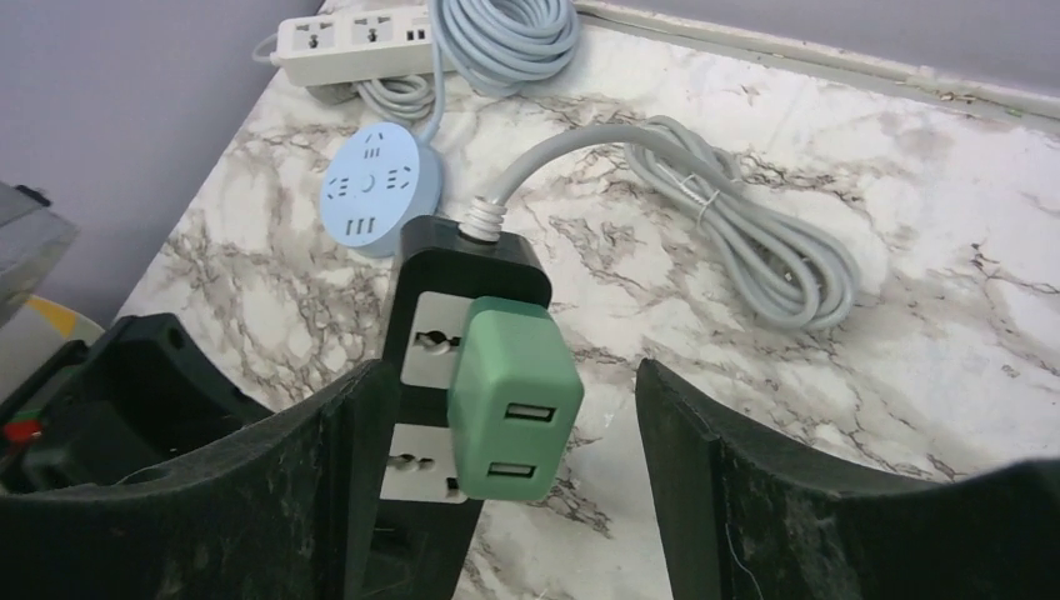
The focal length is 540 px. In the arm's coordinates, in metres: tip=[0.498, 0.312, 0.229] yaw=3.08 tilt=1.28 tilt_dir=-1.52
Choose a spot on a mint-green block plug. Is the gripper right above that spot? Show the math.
Mint-green block plug: at (516, 390)
Going straight down, the gripper lands at: (514, 372)
Offset right in the image ≈ 0.004 m
Offset up in the image ≈ -0.008 m
Image right, in the arm's axes = (cos(yaw), sin(yaw)) = (cos(3.08), sin(3.08)) = (-0.998, 0.062)
Image up, in the arm's axes = (-sin(yaw), cos(yaw)) = (-0.062, -0.998)
Move = offset right · image right + offset up · image up = 0.004 · (-0.998, 0.062) + (-0.008) · (-0.062, -0.998) = (-0.003, 0.008) m
Goal = tip + move = (0.498, 0.312) + (-0.003, 0.008) = (0.495, 0.320) m
Length of the move = √((-0.003)² + 0.008²) = 0.009 m
Lined up (within 0.02 m)? 0.009 < 0.02, so yes
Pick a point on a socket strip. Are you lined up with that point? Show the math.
Socket strip: at (351, 46)
Going straight down, the gripper lands at: (514, 372)
Offset right in the image ≈ -0.204 m
Offset up in the image ≈ 0.332 m
Image right, in the arm's axes = (cos(yaw), sin(yaw)) = (cos(3.08), sin(3.08)) = (-0.998, 0.062)
Image up, in the arm's axes = (-sin(yaw), cos(yaw)) = (-0.062, -0.998)
Move = offset right · image right + offset up · image up = -0.204 · (-0.998, 0.062) + 0.332 · (-0.062, -0.998) = (0.183, -0.344) m
Goal = tip + move = (0.498, 0.312) + (0.183, -0.344) = (0.681, -0.032) m
Length of the move = √(0.183² + (-0.344)²) = 0.390 m
Lined up (within 0.02 m)? 0.390 ≥ 0.02, so no
